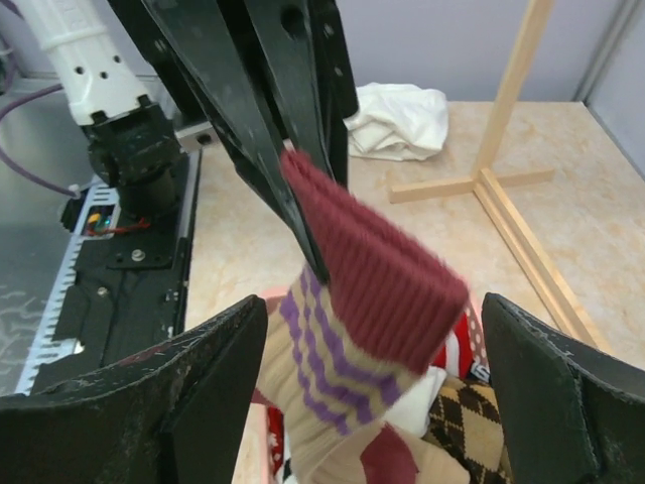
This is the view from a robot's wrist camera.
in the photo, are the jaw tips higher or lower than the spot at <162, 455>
higher
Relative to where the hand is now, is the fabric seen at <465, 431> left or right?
right
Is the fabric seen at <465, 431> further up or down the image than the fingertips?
down
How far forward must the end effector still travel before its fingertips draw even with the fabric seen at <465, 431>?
29 millimeters
